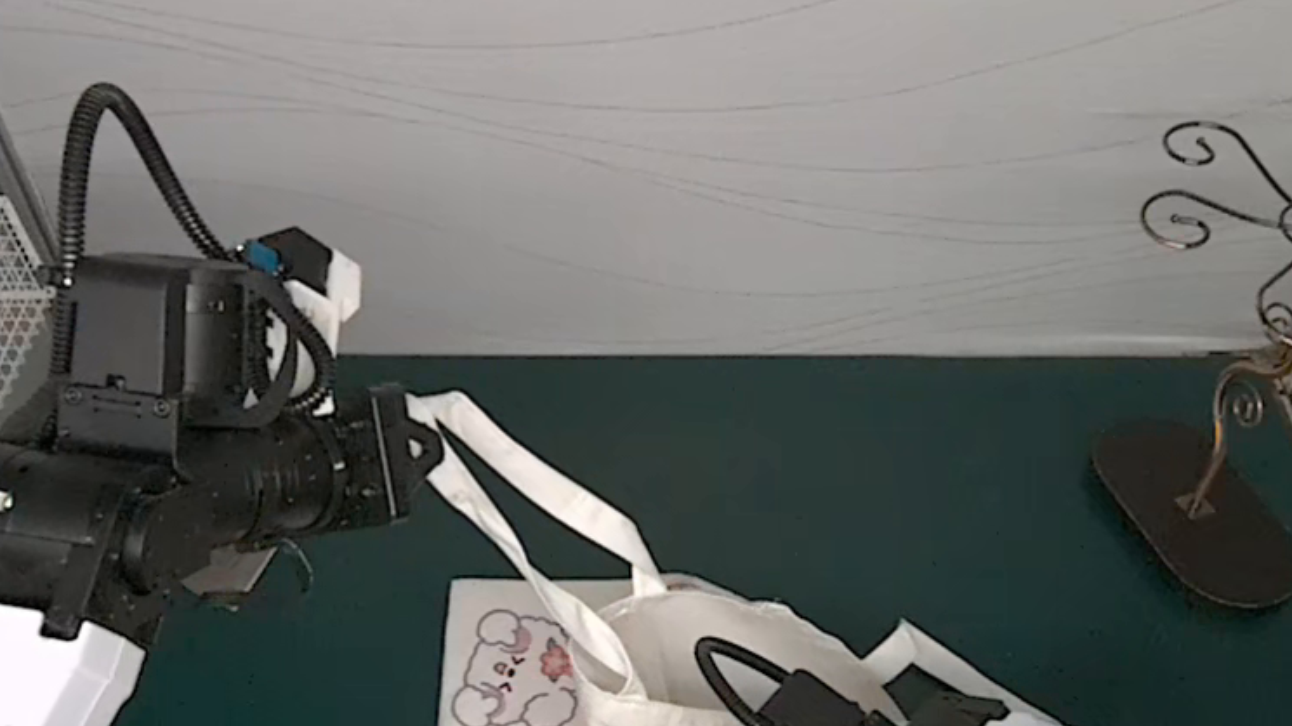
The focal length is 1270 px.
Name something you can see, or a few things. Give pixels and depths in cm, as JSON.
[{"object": "copper jewelry stand black base", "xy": [1157, 480], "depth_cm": 111.1}]
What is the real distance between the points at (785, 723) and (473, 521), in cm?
21.1
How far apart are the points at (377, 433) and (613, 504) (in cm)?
23.9
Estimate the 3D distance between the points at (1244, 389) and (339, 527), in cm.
74.2
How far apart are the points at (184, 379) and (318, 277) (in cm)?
13.2
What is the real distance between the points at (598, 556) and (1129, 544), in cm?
54.4
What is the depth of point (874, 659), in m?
0.93
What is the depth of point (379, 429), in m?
0.59
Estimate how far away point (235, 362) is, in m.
0.53
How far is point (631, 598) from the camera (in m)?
0.84
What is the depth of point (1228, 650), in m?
1.03
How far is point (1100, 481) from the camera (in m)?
1.13
